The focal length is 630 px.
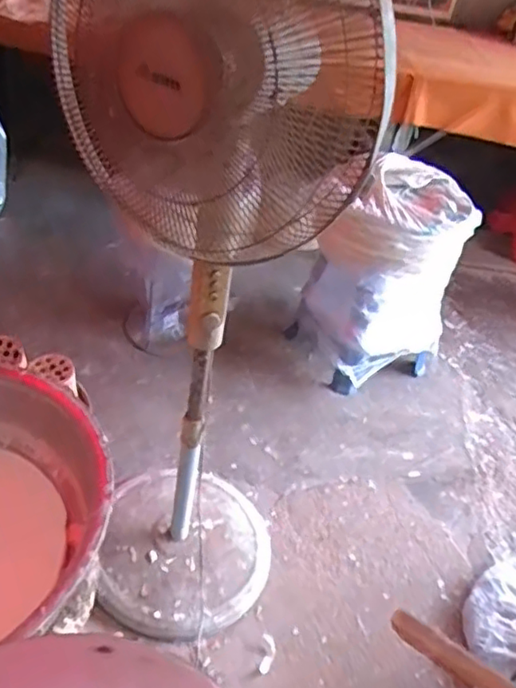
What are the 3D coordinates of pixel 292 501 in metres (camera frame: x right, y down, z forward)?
(0.091, 0.428, 1.740)

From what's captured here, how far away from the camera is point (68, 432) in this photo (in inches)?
38.32

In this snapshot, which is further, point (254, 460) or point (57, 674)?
point (254, 460)

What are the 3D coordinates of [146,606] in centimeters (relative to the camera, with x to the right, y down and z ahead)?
(-24.8, 57.6, 139.3)

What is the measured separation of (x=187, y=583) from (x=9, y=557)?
58.6 cm

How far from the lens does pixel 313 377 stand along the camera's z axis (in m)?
2.200

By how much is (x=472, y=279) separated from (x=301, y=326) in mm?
972

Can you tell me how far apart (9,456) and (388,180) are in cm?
143.9

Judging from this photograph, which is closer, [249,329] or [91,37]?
[91,37]

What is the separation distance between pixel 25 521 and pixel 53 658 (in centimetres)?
48.9

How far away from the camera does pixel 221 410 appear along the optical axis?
1.959 metres

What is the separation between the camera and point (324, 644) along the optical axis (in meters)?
1.452

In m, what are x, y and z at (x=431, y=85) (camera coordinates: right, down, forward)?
(0.647, -0.969, 2.378)

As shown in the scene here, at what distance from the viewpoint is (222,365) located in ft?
6.931

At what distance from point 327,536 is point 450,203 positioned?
104.0 cm

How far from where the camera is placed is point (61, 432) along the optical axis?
98.5 centimetres

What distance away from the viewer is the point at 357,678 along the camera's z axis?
1.416 metres

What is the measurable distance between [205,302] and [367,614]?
3.025ft

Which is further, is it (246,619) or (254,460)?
(254,460)

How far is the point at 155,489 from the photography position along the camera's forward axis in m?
1.631

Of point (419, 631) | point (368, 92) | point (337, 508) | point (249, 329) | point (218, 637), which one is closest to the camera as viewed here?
point (419, 631)

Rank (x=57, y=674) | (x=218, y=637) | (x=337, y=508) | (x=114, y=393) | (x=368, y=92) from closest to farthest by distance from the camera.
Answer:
(x=57, y=674)
(x=368, y=92)
(x=218, y=637)
(x=337, y=508)
(x=114, y=393)

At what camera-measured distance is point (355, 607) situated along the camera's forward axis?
5.040 feet
